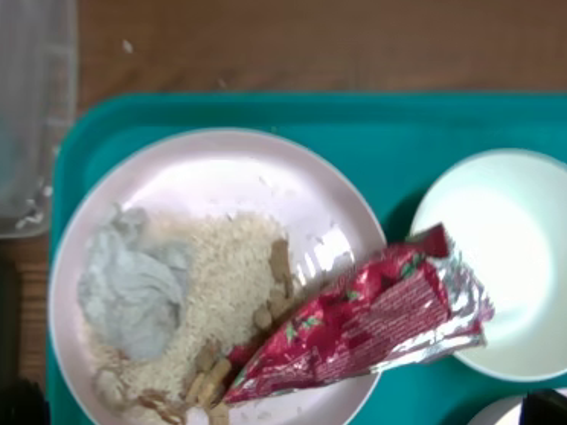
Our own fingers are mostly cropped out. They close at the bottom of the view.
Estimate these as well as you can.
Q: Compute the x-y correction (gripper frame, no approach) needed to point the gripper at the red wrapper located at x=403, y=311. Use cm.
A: right by 4.9, down by 4.8
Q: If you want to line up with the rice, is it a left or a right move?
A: left
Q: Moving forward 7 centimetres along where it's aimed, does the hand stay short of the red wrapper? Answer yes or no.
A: yes
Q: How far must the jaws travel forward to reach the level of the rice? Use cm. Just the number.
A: 16.6
